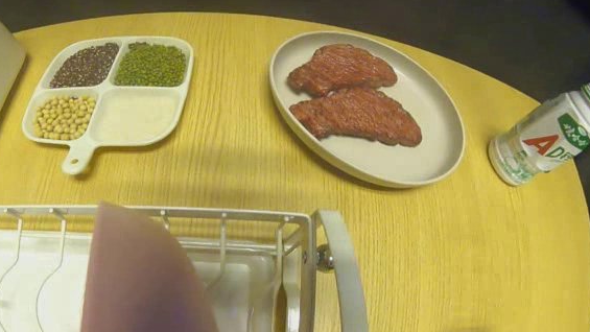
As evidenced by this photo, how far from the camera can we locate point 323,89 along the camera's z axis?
327mm

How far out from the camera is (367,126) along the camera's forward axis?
0.315 m

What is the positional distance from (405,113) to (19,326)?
1.344 feet

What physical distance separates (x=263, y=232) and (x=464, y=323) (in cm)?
20.9

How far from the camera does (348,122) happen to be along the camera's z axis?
1.023 feet

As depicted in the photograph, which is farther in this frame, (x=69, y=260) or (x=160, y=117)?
(x=160, y=117)

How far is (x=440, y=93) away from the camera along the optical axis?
1.191ft

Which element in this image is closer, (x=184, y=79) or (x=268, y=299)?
(x=268, y=299)

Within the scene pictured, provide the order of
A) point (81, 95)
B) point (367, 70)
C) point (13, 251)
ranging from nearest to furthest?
1. point (13, 251)
2. point (81, 95)
3. point (367, 70)

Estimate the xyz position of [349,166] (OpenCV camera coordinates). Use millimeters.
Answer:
(45, -1, 282)

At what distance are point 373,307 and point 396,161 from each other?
150 mm

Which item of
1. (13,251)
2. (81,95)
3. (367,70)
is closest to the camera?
(13,251)

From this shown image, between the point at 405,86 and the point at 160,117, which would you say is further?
the point at 405,86

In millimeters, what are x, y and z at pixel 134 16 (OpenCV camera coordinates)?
(-181, -247, 386)

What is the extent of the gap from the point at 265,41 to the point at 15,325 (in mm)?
417

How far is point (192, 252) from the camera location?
0.751 ft

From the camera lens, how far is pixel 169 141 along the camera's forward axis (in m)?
0.286

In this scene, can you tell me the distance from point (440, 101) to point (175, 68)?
280 millimetres

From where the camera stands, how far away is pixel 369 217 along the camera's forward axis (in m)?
0.289

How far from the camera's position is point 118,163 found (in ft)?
0.870

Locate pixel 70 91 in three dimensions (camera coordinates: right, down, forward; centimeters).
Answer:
(-20.8, -10.2, 28.5)

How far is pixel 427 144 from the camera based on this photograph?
33.8cm

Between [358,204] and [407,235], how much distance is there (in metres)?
0.054
